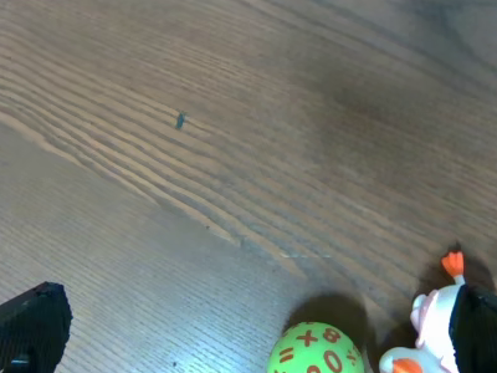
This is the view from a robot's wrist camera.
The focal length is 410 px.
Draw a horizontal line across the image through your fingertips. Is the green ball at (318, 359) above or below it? Below
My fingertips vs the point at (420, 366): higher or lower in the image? Higher
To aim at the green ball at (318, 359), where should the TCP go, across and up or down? Right by 4.2 cm and down by 14.8 cm
